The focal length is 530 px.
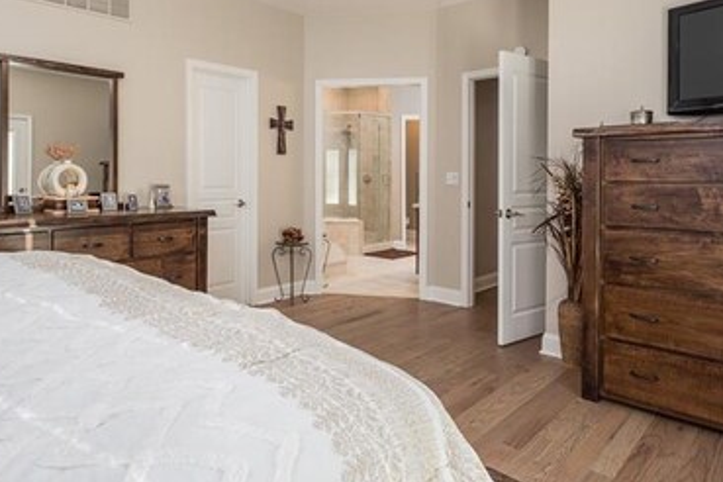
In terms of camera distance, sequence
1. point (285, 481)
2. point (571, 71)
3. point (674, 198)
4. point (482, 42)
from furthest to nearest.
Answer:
point (482, 42) → point (571, 71) → point (674, 198) → point (285, 481)

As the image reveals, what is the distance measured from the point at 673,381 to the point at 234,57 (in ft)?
12.1

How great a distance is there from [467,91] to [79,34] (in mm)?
3239

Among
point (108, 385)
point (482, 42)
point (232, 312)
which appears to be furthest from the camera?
point (482, 42)

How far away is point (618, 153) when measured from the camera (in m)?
2.83

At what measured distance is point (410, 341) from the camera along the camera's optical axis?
391 centimetres

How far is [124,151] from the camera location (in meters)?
3.59

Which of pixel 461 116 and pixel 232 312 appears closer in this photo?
pixel 232 312

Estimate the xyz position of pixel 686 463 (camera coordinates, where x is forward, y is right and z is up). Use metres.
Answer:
(2.48, 1.29, -0.88)

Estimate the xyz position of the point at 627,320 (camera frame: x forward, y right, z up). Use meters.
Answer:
(2.90, 1.29, -0.37)

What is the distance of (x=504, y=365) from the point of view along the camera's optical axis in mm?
3529

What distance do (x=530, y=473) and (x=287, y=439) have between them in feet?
6.19

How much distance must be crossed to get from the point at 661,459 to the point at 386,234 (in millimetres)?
6382

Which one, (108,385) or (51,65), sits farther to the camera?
(51,65)

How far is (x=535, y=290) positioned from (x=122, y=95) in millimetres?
3374

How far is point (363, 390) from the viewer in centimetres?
91

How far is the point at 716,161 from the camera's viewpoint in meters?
2.59

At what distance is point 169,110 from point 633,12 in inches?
124

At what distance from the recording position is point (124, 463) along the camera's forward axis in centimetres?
63

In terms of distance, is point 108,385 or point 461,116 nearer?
point 108,385

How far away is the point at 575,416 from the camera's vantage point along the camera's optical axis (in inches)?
113

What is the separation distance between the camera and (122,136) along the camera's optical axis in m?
3.57

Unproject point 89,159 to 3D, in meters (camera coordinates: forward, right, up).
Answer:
(3.40, -1.91, 0.57)
